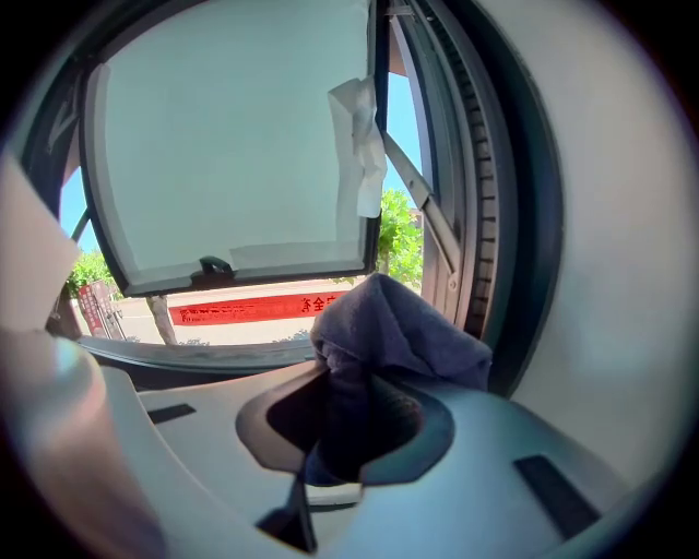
(1) If you measured straight from point [273, 222] to point [480, 232] with a ruler, what would you get? Tell me briefly.
Solution: About 36.5 centimetres.
(2) Please report the distance between the lens and point [273, 222]. Tell me briefly.
Solution: Roughly 33.5 centimetres from the viewpoint.
(3) is point [220, 250] more distant from the lens than point [381, 368]
Solution: Yep.
